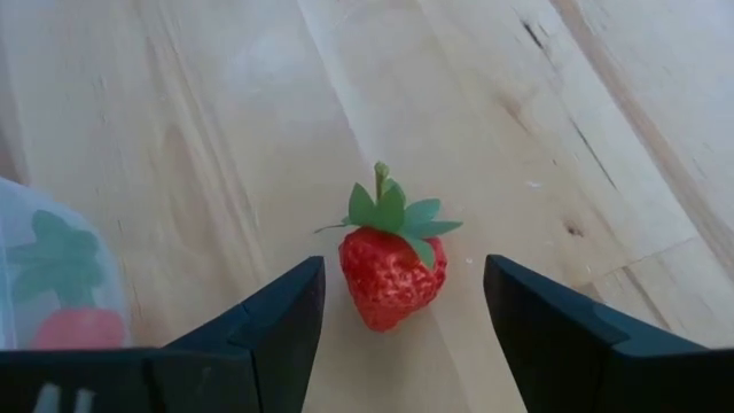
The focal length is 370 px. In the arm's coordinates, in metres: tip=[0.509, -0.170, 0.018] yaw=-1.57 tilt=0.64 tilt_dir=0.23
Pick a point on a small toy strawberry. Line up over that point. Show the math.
Small toy strawberry: at (392, 266)
Going straight down, the gripper lands at: (407, 269)
Offset right in the image ≈ -0.004 m
Offset up in the image ≈ 0.000 m
Image right, in the arm's axes = (cos(yaw), sin(yaw)) = (cos(-1.57), sin(-1.57)) = (0.001, -1.000)
Image up, in the arm's axes = (-sin(yaw), cos(yaw)) = (1.000, 0.001)
Move = offset right × image right + offset up × image up = -0.004 × (0.001, -1.000) + 0.000 × (1.000, 0.001) = (0.000, 0.004) m
New position = tip + move = (0.509, -0.170) + (0.000, 0.004) = (0.509, -0.166) m
Length of the move = √(0.000² + 0.004²) = 0.004 m
Lined up before moving (within 0.02 m)? 0.004 < 0.02, so yes
